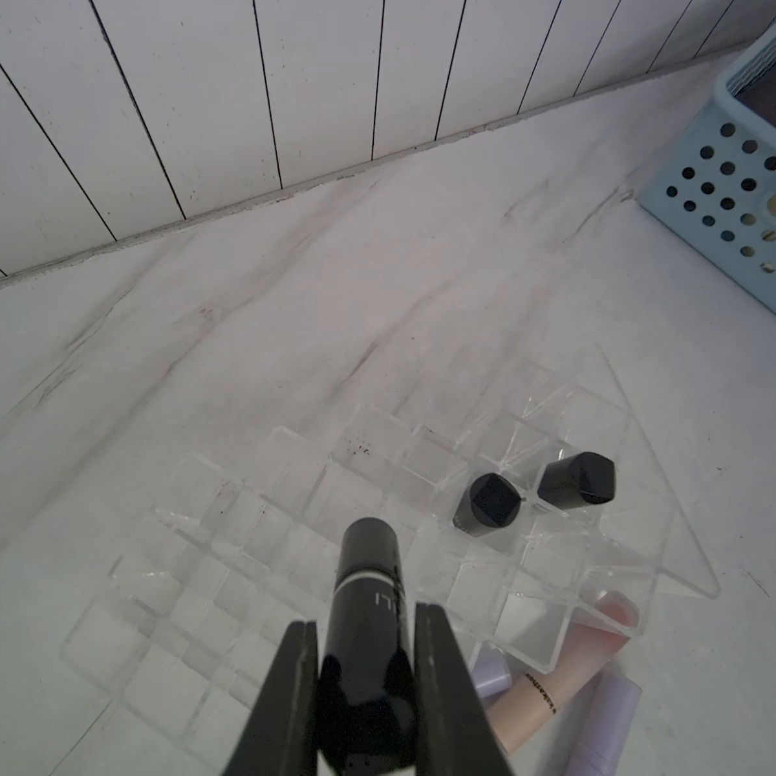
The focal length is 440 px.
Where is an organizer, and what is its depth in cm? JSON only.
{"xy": [224, 570], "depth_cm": 22.6}
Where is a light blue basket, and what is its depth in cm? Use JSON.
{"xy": [732, 163], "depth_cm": 25.1}
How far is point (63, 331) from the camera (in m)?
0.269
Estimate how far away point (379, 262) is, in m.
0.291
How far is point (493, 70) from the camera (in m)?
0.315
